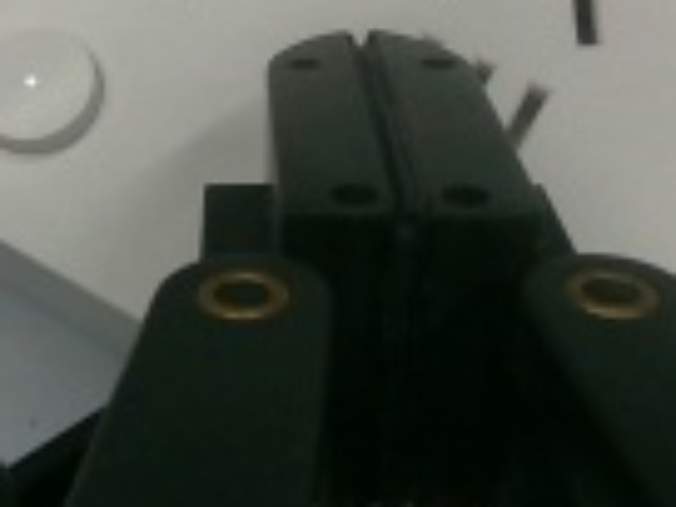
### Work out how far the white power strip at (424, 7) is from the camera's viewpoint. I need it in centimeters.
12.0cm

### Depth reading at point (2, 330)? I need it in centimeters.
14.3cm

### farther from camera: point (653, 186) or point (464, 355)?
point (653, 186)

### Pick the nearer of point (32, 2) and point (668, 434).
point (668, 434)

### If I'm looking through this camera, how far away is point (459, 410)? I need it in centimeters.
8.7cm

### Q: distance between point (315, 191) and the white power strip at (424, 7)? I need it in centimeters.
4.4cm

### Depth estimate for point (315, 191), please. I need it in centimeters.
8.3cm

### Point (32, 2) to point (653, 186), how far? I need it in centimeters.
7.2cm

